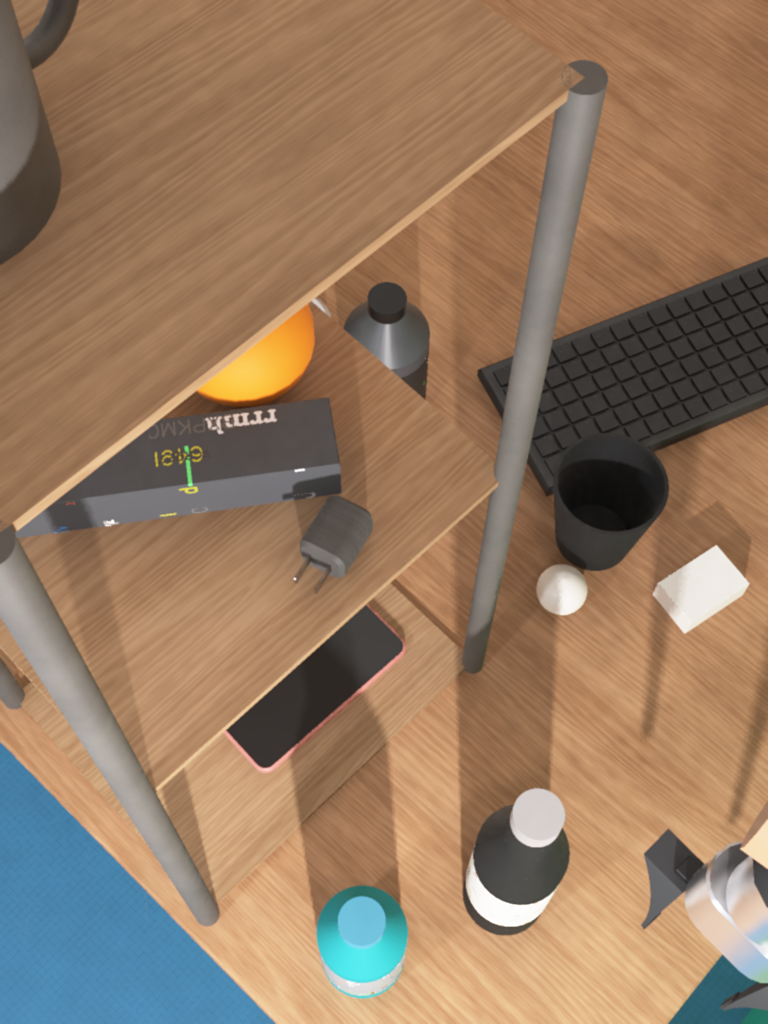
| estimated 3D distance, the spot at (x=370, y=617) to the bottle seen at (x=517, y=863) | 11 inches. |
| the keyboard seen at (x=652, y=370) z distance from camera | 46 inches. |
| the bottle seen at (x=517, y=863)/the spot at (x=278, y=743) farther from lens | The spot at (x=278, y=743). |
| the spot at (x=299, y=224) depth value | 19 inches. |
| the cup seen at (x=606, y=498) depth from viewpoint | 44 inches. |
